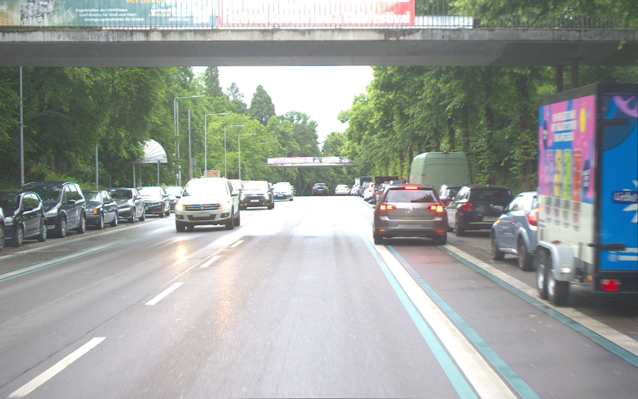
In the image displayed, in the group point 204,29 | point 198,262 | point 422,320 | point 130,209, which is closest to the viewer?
point 422,320

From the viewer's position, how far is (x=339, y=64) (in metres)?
31.8

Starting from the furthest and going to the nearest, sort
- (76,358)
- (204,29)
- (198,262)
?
(204,29) > (198,262) > (76,358)

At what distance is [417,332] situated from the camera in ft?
37.8

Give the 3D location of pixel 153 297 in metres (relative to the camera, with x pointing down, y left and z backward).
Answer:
(1.31, 2.12, -14.75)

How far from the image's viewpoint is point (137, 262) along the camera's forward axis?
21.4 meters

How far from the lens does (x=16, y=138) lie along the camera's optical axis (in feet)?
139

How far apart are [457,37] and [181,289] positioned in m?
14.9

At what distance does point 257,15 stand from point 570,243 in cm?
1621

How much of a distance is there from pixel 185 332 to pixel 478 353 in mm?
3011

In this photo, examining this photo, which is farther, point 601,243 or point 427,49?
point 427,49

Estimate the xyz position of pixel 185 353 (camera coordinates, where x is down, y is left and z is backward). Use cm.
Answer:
(139, 116, -1006)

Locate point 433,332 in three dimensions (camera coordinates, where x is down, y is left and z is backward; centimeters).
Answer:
(137, -118, -1153)

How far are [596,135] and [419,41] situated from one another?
52.9 feet

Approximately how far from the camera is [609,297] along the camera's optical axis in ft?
41.4

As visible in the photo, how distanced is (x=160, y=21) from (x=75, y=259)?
8.15 meters

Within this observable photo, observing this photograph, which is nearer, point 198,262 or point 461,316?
point 461,316

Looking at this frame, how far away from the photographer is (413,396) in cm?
812

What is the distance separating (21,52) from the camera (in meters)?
29.8

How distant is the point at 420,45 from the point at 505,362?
20.3 metres

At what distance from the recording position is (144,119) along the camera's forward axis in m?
50.9

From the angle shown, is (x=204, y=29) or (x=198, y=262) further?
(x=204, y=29)

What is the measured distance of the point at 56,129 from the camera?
5292cm
